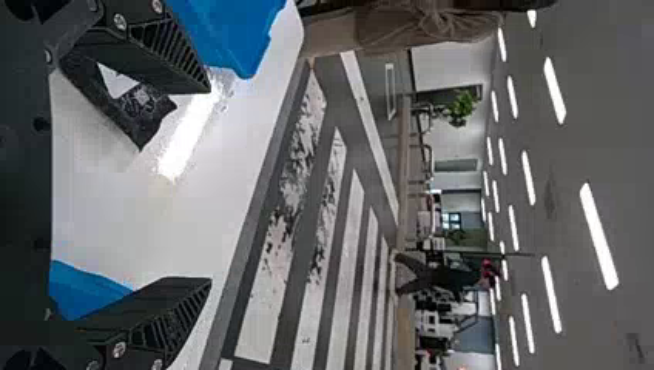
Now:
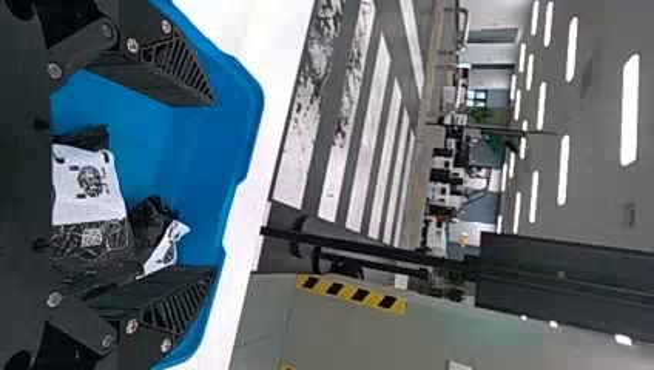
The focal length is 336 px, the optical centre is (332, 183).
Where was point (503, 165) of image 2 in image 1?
[489, 288]
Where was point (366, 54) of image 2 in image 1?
[339, 190]
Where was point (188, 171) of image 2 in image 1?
out of view
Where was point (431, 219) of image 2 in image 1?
[423, 354]
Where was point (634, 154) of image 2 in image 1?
[616, 278]
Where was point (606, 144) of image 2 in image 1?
[586, 266]
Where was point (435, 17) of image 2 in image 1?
[403, 153]
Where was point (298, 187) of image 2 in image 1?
[267, 336]
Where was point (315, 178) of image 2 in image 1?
[287, 323]
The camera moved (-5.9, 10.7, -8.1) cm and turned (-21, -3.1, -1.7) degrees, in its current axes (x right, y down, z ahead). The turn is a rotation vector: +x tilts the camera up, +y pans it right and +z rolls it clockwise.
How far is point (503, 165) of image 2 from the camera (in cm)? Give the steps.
Match in image 1: (489, 288)
Lens distortion: small
Without the rotation = (489, 288) rotated by (21, 3.1, 1.7) degrees = (502, 167)
Parallax in y = 167 - 165 = 2 px, too small to triangulate
Estimated depth ≈ 942.8 cm
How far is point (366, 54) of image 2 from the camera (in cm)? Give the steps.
Match in image 1: (339, 190)
Lens distortion: small
Without the rotation = (339, 190) rotated by (21, 3.1, 1.7) degrees = (360, 62)
Parallax in y = 62 - 54 = 8 px, too small to triangulate
Estimated depth ≈ 331.4 cm
